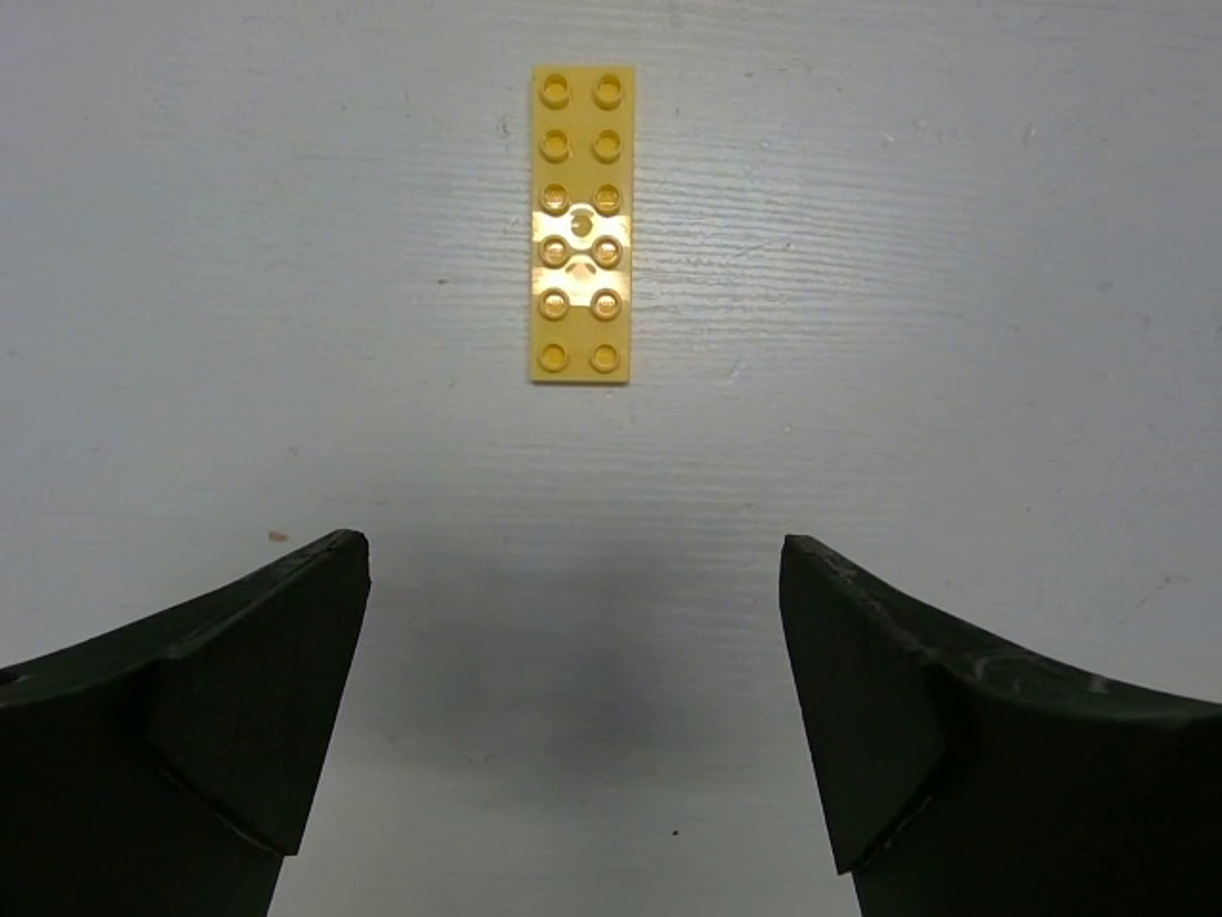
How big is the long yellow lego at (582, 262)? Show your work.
Actual size ≈ 9.5 cm
Edge pixels: (582, 67), (582, 383)
Apparent size = 383 − 67 = 316 px
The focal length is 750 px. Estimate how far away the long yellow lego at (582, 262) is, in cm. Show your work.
Depth = focal length × actual size / apparent size = 750 × 9.5 / 316 = 22.5 cm
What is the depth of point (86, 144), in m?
0.24
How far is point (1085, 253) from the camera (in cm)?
24.0
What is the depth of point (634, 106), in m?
0.24
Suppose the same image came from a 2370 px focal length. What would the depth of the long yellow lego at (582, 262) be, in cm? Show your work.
Depth = focal length × actual size / apparent size = 2370 × 9.5 / 316 = 71.2 cm
